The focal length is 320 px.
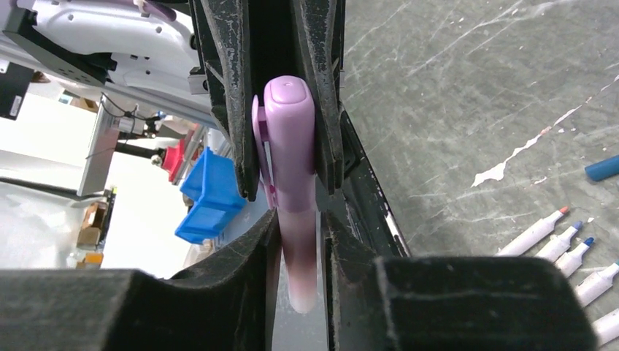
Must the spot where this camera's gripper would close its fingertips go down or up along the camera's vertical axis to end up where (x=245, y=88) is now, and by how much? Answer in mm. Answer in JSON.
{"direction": "up", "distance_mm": 45}

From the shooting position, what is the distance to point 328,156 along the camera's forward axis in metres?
0.09

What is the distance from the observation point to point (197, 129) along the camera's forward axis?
4.364 ft

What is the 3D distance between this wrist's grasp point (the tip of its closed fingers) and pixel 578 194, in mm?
248

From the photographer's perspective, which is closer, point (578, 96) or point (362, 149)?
point (578, 96)

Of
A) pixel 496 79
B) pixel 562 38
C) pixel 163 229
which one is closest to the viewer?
pixel 562 38

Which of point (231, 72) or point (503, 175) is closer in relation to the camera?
point (231, 72)

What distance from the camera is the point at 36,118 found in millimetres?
2766

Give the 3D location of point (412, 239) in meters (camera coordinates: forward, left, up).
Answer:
(0.376, -0.116, -0.078)

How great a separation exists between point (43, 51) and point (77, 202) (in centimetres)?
317.9

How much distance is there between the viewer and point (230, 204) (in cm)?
76.8

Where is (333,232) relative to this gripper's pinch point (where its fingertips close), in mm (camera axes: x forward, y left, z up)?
(-44, -12, -1)

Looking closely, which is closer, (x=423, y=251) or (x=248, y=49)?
(x=248, y=49)

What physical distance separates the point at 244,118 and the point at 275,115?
12 mm

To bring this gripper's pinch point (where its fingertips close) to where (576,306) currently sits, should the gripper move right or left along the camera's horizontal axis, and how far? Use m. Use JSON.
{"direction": "right", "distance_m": 0.032}

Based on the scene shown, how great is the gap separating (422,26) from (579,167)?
0.29 meters

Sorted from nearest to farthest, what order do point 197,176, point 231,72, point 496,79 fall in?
1. point 231,72
2. point 496,79
3. point 197,176

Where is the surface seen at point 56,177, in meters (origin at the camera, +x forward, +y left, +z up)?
(2.765, 2.283, -0.029)

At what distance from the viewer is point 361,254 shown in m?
0.09

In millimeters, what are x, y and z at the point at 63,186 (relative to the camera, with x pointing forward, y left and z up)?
(2821, 2263, -109)

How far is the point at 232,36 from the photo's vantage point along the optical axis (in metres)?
0.10

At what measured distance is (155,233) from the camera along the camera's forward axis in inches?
105.26

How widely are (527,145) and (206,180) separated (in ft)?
2.08

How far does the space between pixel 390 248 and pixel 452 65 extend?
24.2 centimetres

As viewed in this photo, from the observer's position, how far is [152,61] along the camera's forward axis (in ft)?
1.18

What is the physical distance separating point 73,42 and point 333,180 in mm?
373

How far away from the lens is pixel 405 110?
1.442 ft
